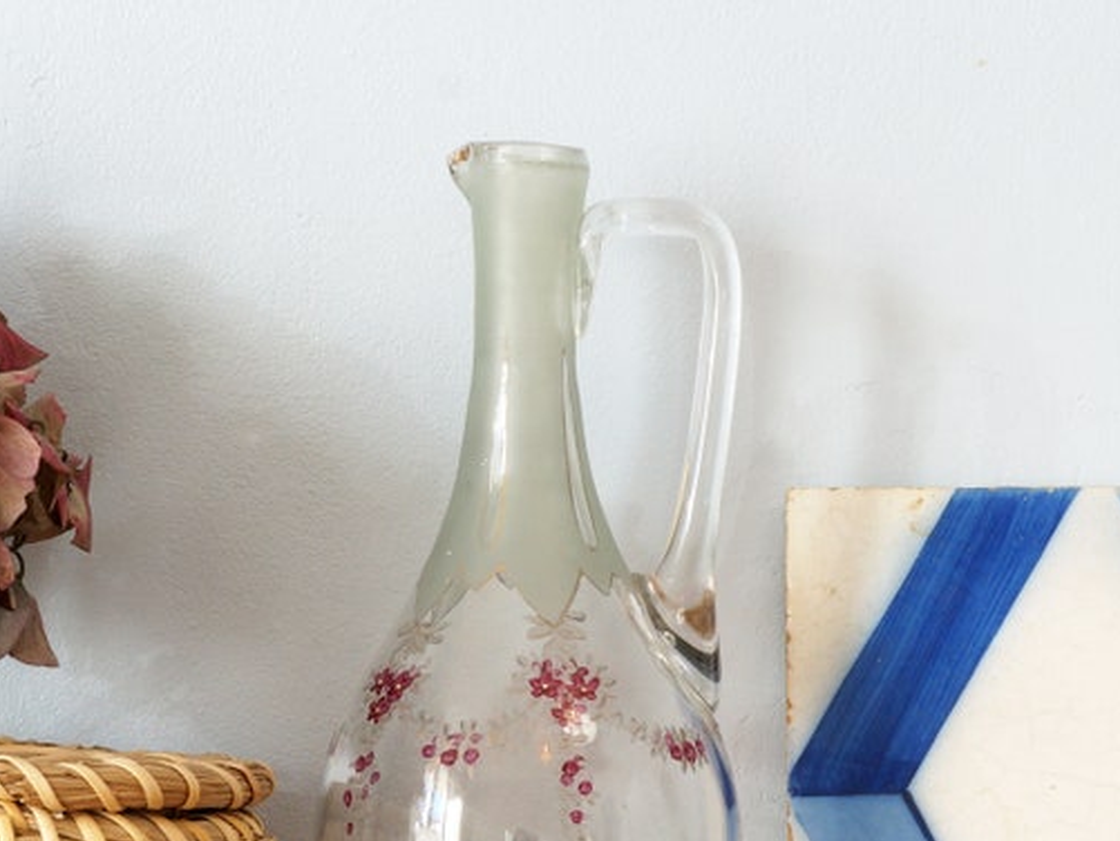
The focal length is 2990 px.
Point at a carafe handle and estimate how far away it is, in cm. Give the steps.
Position in the image: (707, 423)
Edges: (667, 200), (707, 701)
Size in the image = √((707 − 667)² + (701 − 200)²) = 503 px
True size ≈ 11.7 cm
Depth = focal length × true size / size in the image = 2990 × 11.7 / 503 = 69.5 cm
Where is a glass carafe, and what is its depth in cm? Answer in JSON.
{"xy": [539, 734], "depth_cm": 65.6}
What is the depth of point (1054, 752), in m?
0.701
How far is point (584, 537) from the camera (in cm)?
67.9
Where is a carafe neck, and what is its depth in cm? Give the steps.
Position in the image: (524, 392)
Edges: (524, 598), (528, 146)
Size in the image = √((528 − 524)² + (598 − 146)²) = 452 px
True size ≈ 10.3 cm
Depth = focal length × true size / size in the image = 2990 × 10.3 / 452 = 68.1 cm
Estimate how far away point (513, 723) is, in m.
0.658
